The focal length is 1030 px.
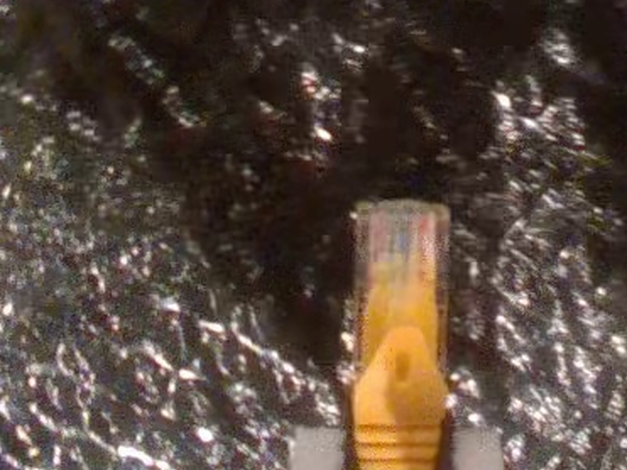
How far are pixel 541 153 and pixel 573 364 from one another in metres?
0.040

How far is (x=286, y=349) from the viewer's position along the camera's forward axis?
162mm

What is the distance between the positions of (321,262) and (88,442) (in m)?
0.047

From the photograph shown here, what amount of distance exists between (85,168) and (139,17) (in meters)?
0.023

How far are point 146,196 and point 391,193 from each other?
0.035 metres

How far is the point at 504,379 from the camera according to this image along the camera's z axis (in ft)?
0.554

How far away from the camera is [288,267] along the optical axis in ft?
0.509

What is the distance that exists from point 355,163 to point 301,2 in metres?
0.025

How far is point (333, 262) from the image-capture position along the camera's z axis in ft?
0.511

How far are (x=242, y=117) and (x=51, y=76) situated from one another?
0.082 ft

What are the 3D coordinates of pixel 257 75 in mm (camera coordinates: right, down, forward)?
(-8, -22, 141)

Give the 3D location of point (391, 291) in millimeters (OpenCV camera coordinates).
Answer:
(10, 7, 129)

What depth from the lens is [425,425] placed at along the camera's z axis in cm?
12.7

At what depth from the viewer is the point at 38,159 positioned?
0.144 m

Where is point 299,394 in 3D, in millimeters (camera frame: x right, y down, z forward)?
(-2, 26, 166)

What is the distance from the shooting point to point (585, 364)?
0.556 ft

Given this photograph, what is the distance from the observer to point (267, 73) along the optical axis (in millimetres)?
141

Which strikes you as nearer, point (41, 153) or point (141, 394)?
point (41, 153)

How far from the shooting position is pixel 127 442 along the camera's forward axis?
0.167 m

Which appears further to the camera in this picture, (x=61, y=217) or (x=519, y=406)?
(x=519, y=406)
